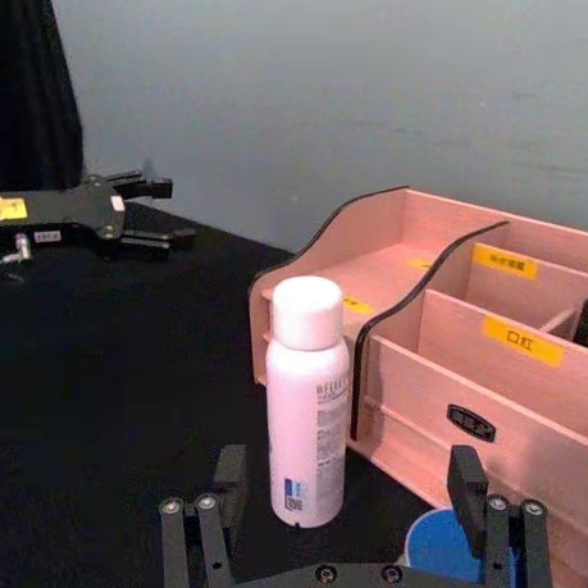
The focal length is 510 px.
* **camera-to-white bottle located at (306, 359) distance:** 246 millimetres
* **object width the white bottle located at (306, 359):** 42 millimetres
